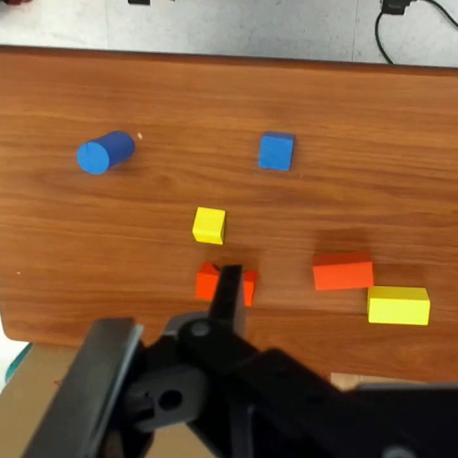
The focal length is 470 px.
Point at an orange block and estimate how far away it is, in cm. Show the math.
Location: (343, 271)
Endpoints: (313, 273), (372, 269)
Apparent size = √((372 − 313)² + (273 − 269)²) = 59 px
True size ≈ 6.0 cm
Distance from the camera = focal length × true size / apparent size = 470 × 6.0 / 59 = 47.8 cm
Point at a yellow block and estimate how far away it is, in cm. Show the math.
Location: (397, 303)
Endpoints: (368, 304), (430, 306)
Apparent size = √((430 − 368)² + (306 − 304)²) = 62 px
True size ≈ 6.3 cm
Distance from the camera = focal length × true size / apparent size = 470 × 6.3 / 62 = 47.8 cm
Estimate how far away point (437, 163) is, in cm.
45.7
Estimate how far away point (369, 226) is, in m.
0.49
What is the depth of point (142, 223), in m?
0.51
